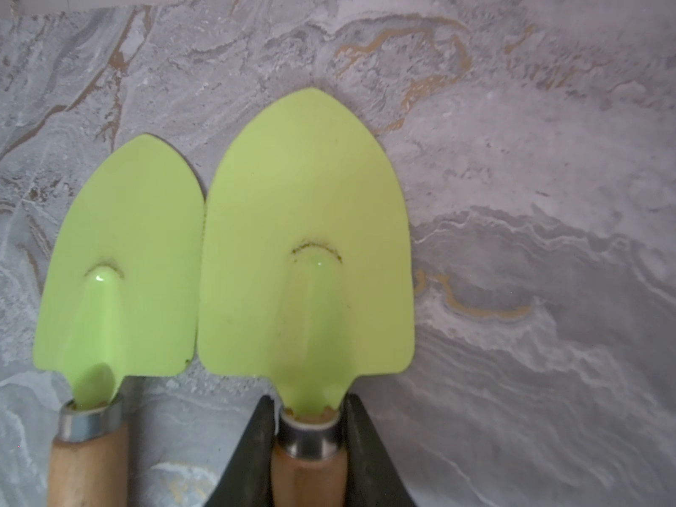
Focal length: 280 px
Please tell me the depth of the surface at (463, 110) as seen from the camera. Give it in cm. Leave out the unit.
=> 11
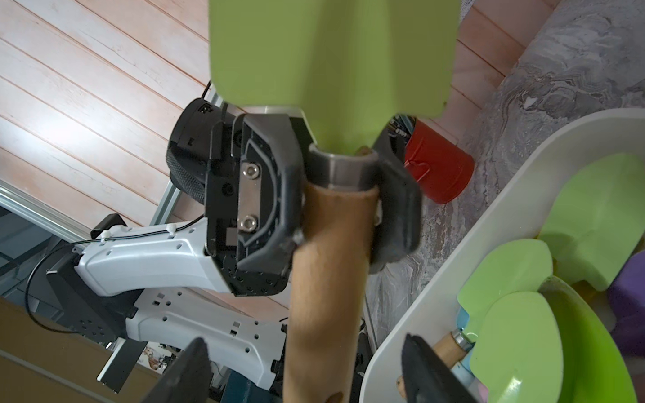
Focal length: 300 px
Please tell me the depth of the surface at (599, 178) as seen from the camera. Give it in cm. Leave out the unit.
=> 25
